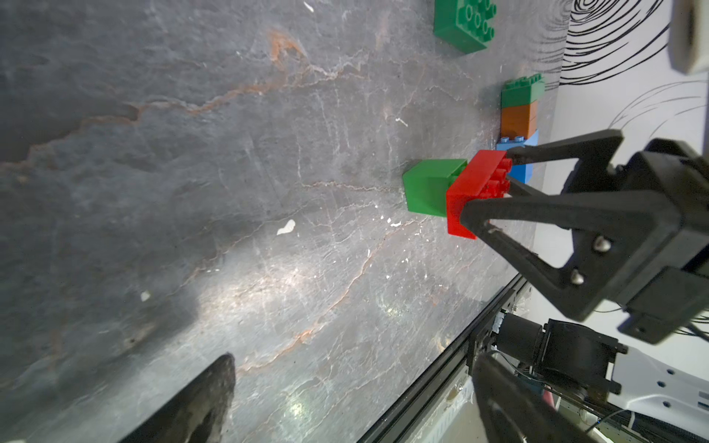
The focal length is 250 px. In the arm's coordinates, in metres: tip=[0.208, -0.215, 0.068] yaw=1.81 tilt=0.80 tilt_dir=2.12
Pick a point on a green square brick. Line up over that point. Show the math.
Green square brick: pixel (429, 179)
Going straight down, the gripper lands at: (275, 301)
Error right in the image ≈ 0.115 m
Error up in the image ≈ 0.057 m
Image right, in the arm's axes = (cos(yaw), sin(yaw)) = (cos(1.81), sin(1.81)) = (-0.237, 0.972)
Image up, in the arm's axes = (-sin(yaw), cos(yaw)) = (-0.972, -0.237)
Move = error right * image right + error up * image up = 0.115 * (-0.237, 0.972) + 0.057 * (-0.972, -0.237) = (-0.083, 0.098) m
Goal = tip + move = (0.208, -0.215) + (-0.083, 0.098) = (0.125, -0.117) m
Length of the move = sqrt((-0.083)^2 + 0.098^2) = 0.128 m
Lined up before moving (within 0.02 m)? 0.128 >= 0.02, so no
